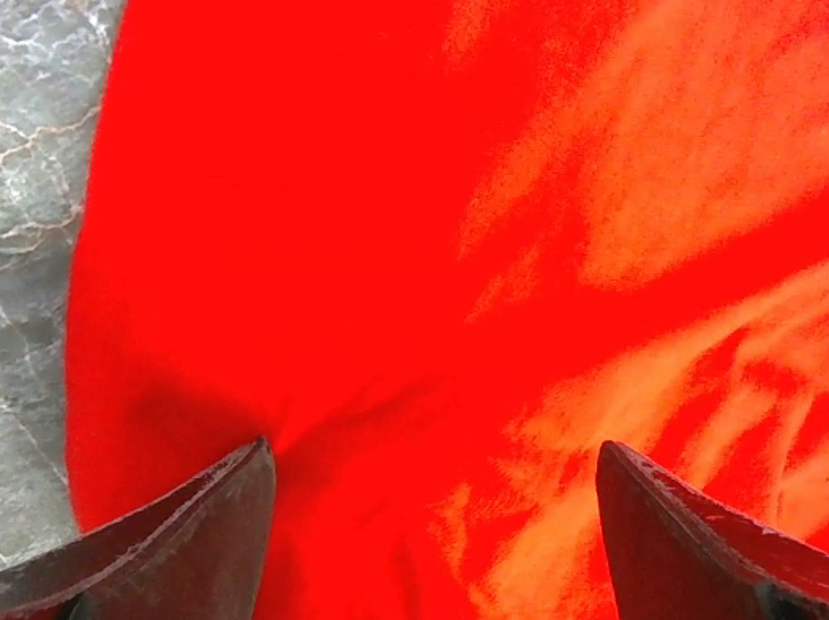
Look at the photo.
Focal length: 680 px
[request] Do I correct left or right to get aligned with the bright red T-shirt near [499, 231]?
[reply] right
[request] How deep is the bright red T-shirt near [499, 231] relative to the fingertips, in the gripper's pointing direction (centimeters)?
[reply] 4.2 centimeters
